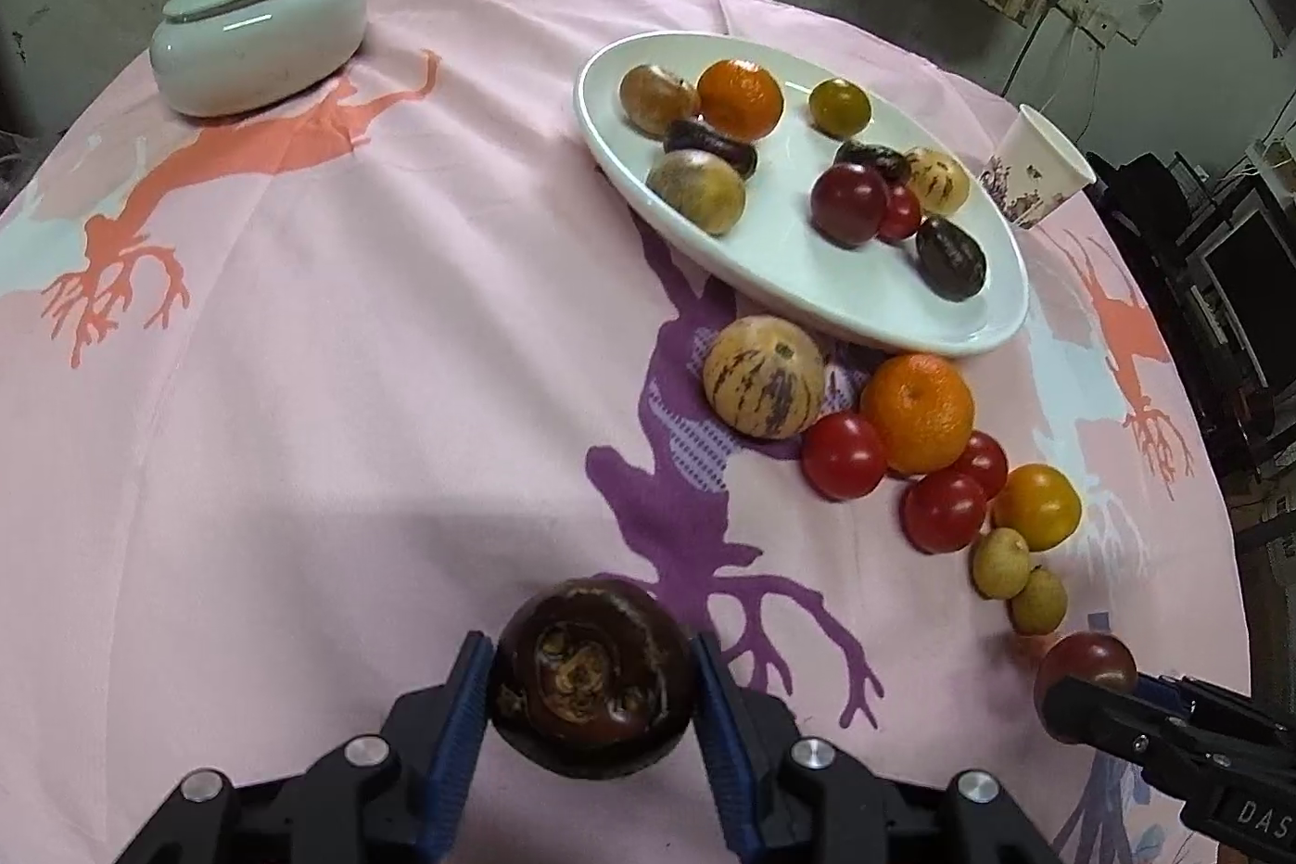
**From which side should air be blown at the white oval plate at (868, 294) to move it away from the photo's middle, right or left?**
Left.

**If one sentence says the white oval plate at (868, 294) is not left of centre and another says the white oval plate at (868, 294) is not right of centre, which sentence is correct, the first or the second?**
The first.

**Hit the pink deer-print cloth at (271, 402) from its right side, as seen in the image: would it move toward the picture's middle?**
No.

